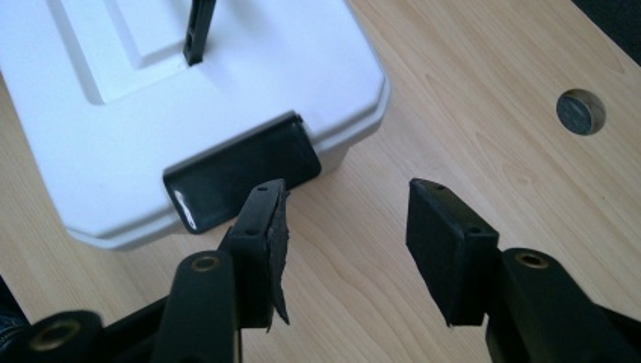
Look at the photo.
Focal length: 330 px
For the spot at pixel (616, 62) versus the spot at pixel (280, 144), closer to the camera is the spot at pixel (280, 144).
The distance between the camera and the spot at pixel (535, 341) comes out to 51 mm.
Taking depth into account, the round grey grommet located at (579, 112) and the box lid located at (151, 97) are 376 mm apart.
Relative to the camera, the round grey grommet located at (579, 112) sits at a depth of 322 mm.
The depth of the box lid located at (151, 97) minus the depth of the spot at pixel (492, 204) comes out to -141 mm.
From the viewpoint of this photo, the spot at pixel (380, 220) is 296 mm away.
